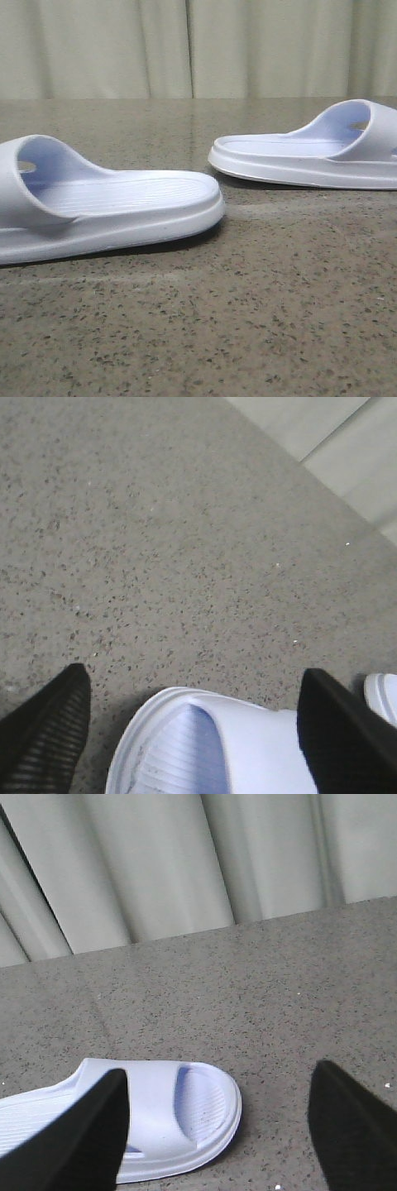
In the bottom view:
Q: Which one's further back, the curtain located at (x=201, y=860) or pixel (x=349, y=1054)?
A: The curtain located at (x=201, y=860).
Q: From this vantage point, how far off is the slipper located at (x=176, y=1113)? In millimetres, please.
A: 303 mm.
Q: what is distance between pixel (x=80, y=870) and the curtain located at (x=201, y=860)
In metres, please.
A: 0.172 m.
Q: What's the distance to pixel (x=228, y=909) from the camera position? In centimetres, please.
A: 61.0 cm.
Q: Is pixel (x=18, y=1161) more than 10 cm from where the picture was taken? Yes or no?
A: No.
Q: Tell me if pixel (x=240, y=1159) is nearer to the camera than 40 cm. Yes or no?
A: Yes.
